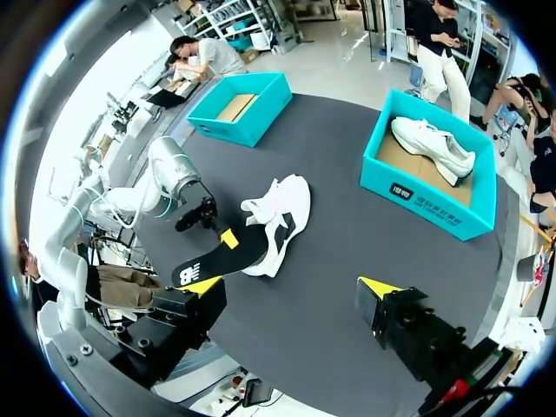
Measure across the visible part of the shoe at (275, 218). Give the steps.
Physical size ~ 25.2 cm
Edges: (275, 179), (275, 275)
Apparent size = 275 - 179 = 96 px
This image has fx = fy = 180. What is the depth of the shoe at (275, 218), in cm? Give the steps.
Depth = focal length * physical size / apparent size = 180 * 25.2 / 96 = 47.2 cm
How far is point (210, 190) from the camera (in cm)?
63.5
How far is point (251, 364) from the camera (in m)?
0.405
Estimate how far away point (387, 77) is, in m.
1.562
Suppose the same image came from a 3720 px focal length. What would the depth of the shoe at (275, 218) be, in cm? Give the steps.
Depth = focal length * physical size / apparent size = 3720 * 25.2 / 96 = 976.5 cm
